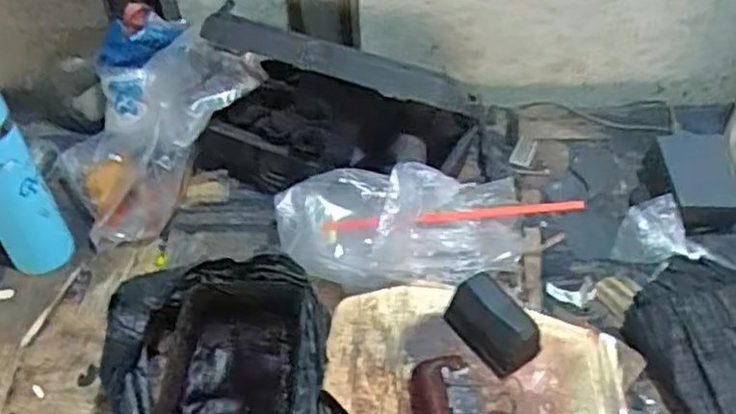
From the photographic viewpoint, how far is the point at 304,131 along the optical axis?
0.755 meters

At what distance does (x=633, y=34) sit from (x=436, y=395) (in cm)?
60.5

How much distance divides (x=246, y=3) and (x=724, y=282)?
1.996 ft

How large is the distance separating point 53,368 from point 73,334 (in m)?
0.037

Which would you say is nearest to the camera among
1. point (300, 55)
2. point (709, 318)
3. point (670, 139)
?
point (709, 318)

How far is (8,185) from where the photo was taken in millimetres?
668

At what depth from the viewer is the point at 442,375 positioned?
0.567 m

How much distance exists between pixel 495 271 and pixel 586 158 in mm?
269

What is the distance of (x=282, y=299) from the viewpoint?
66.8 centimetres

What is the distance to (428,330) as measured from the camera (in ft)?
2.040

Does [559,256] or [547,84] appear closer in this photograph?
[559,256]

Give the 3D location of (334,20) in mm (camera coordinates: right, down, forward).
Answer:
(-44, -245, 928)

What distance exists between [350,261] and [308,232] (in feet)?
0.277

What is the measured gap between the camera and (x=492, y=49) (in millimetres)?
930

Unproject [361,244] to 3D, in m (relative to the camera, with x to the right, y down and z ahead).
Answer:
(-0.006, 0.034, 0.653)

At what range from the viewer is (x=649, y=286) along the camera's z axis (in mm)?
718

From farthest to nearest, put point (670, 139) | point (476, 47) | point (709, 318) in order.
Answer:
point (476, 47) > point (670, 139) > point (709, 318)

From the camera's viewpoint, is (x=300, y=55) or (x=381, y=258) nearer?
(x=381, y=258)

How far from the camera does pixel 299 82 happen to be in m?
0.746

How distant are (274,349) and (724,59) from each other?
30.20 inches

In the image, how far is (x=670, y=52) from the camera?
3.121 ft

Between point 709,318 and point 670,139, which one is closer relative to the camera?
point 709,318

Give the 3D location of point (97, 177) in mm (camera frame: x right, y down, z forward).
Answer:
(-295, -32, 771)
